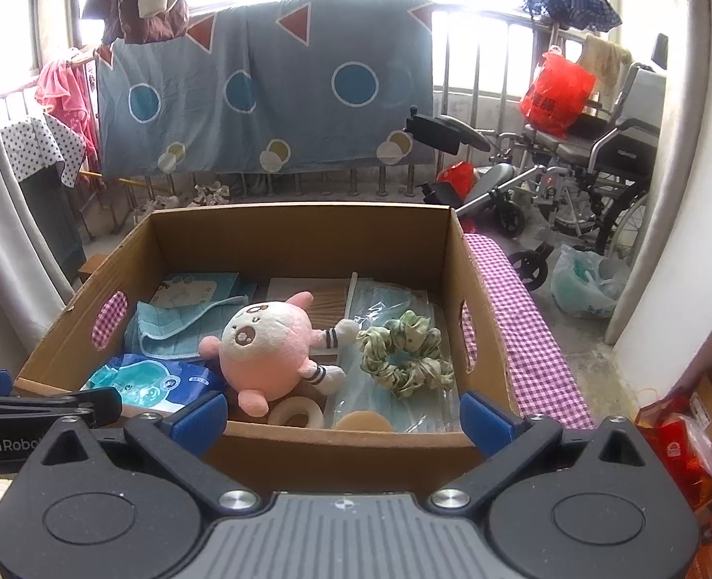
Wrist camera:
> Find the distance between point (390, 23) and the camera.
As far as I can tell, point (390, 23) is 4.2 feet from the camera.
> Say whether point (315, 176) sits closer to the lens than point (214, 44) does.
no
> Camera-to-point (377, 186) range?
Point (377, 186) appears at a camera distance of 5.9 feet.
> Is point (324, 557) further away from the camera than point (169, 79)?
no
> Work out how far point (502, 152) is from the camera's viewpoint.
Point (502, 152) has a depth from the camera of 4.2 feet.
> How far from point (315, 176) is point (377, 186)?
As the crow flies, point (377, 186) to point (315, 176) is 1.0 feet.
